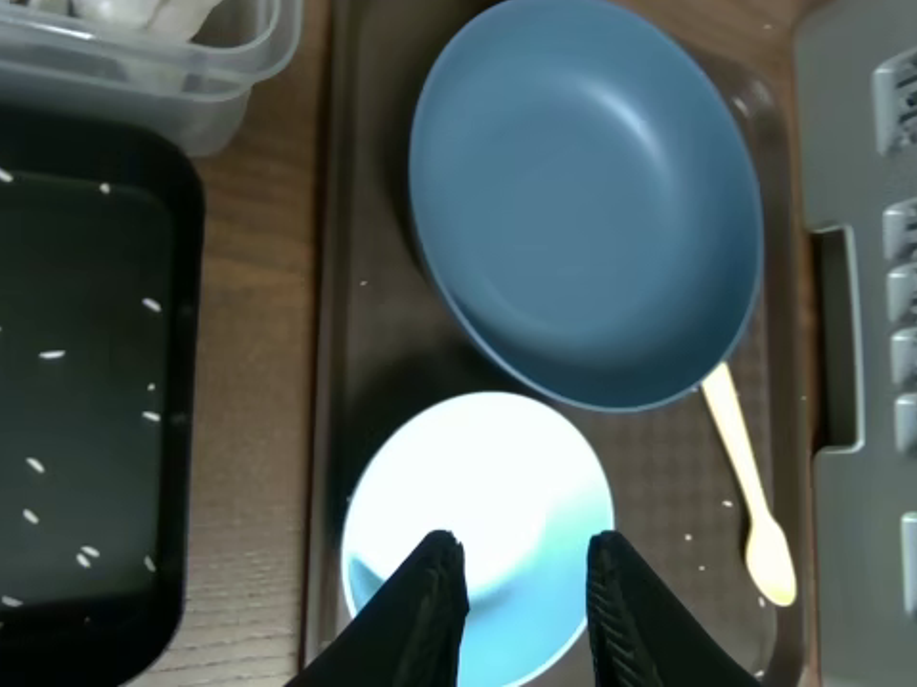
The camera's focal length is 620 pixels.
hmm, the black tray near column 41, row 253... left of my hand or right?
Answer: left
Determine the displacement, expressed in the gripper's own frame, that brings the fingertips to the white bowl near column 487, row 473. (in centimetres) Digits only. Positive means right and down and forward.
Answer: [-1.5, 11.1, 16.5]
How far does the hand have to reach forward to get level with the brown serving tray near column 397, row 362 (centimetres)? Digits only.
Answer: 18.3
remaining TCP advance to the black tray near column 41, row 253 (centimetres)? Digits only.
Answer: 14.7
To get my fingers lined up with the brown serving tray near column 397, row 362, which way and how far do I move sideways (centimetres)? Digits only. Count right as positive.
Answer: -5.6
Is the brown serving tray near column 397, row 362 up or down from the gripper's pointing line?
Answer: down
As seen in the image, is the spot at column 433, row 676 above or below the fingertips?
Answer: below
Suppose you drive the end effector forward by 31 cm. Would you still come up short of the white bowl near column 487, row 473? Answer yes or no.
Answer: no
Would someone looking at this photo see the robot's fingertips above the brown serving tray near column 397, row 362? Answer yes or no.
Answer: no
